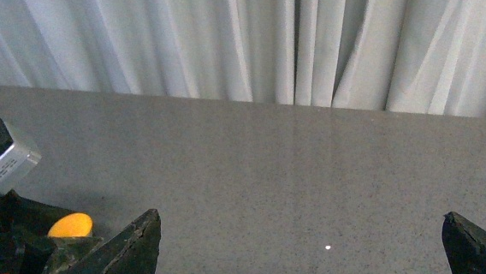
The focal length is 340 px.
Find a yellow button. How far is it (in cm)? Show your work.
Location: (77, 225)
Edges: (54, 225), (91, 225)
Size in the image = 91 − 54 = 37 px
Actual size ≈ 3.3 cm
Depth = focal length × actual size ÷ size in the image = 340 × 3.3 ÷ 37 = 30.3 cm
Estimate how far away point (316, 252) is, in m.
0.376
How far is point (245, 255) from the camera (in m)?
0.375
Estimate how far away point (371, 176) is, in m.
0.488
